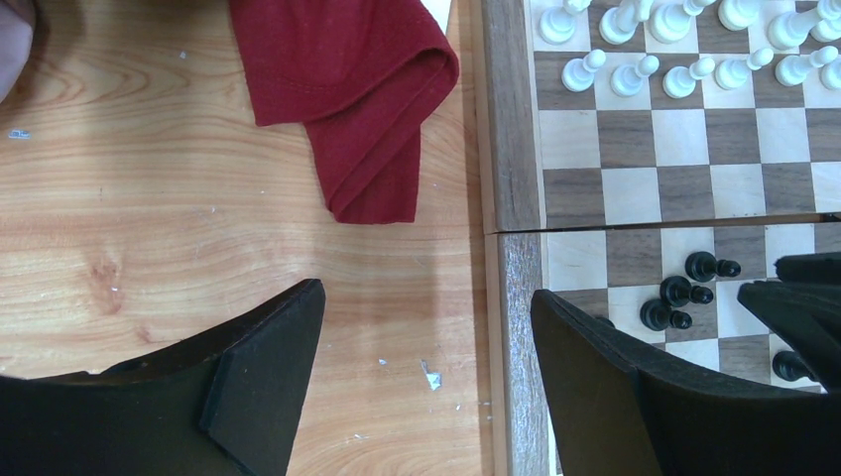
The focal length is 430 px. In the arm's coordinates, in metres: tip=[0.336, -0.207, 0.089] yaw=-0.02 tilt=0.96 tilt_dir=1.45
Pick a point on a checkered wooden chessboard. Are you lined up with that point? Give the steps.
Checkered wooden chessboard: pixel (653, 158)
Spot straight below the gripper: (406, 289)
Offset right in the picture: about 0.122 m
Offset up in the picture: about 0.068 m
Picture right, in the arm's axes = (cos(yaw), sin(yaw)) = (cos(-0.02), sin(-0.02)) = (1.000, -0.020)
Picture up, in the arm's axes = (-sin(yaw), cos(yaw)) = (0.020, 1.000)
Move = offset right * picture right + offset up * picture up = 0.122 * (1.000, -0.020) + 0.068 * (0.020, 1.000) = (0.123, 0.066) m
Goal = tip + move = (0.336, -0.207) + (0.123, 0.066) = (0.459, -0.141) m
Distance to move = sqrt(0.123^2 + 0.066^2) = 0.140 m
Lined up (within 0.02 m)? 0.140 >= 0.02, so no
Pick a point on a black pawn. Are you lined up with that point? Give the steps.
Black pawn: pixel (705, 268)
Spot straight below the gripper: (406, 289)
Offset right in the picture: about 0.148 m
Offset up in the picture: about 0.013 m
Picture right, in the arm's axes = (cos(yaw), sin(yaw)) = (cos(-0.02), sin(-0.02)) = (1.000, -0.020)
Picture up, in the arm's axes = (-sin(yaw), cos(yaw)) = (0.020, 1.000)
Move = offset right * picture right + offset up * picture up = 0.148 * (1.000, -0.020) + 0.013 * (0.020, 1.000) = (0.148, 0.010) m
Goal = tip + move = (0.336, -0.207) + (0.148, 0.010) = (0.484, -0.197) m
Distance to move = sqrt(0.148^2 + 0.010^2) = 0.148 m
Lined up (within 0.02 m)? 0.148 >= 0.02, so no
